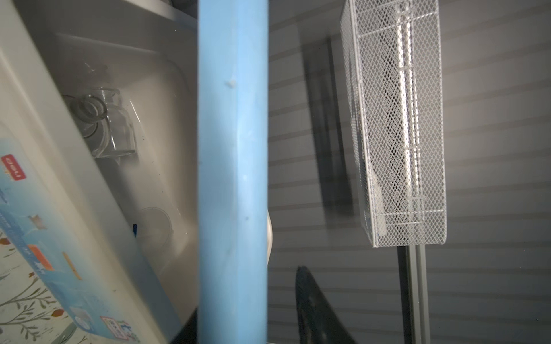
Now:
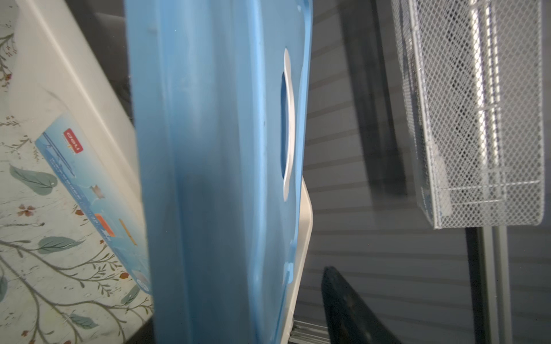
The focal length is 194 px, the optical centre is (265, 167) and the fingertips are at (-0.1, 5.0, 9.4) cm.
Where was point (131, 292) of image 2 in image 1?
[65, 332]
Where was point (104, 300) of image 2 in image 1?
out of view
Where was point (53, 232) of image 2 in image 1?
out of view
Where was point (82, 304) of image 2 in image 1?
out of view
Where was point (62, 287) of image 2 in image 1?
out of view
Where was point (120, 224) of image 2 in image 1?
[62, 258]
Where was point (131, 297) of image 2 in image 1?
[64, 338]
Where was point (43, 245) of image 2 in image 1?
out of view
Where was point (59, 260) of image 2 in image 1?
out of view
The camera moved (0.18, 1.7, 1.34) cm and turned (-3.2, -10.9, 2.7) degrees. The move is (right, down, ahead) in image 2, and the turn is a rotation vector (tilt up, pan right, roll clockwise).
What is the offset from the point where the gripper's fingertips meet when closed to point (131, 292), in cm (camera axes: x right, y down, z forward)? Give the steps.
Match in image 1: (65, 332)
Lens distortion: small, but non-square pixels can throw off triangulation
Depth ~ 23.3 cm
Right of the camera ~ -16.2 cm
Down from the camera ~ 14.1 cm
From the fingertips = (right, down, depth) - fingertips = (-16.2, 14.1, 23.3) - (-0.1, 5.0, 9.4) = (-16.1, 9.1, 13.9) cm
Would the fingertips close on that exact spot? no
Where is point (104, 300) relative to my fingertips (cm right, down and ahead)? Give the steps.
Match in image 1: out of view, so can't triangulate
Depth ~ 21.0 cm
Right of the camera ~ -17.5 cm
Down from the camera ~ 13.6 cm
From the fingertips = (right, down, depth) - fingertips = (-17.5, 13.6, 21.0) - (-0.1, 5.0, 9.4) = (-17.4, 8.6, 11.6) cm
Would the fingertips close on that exact spot? no
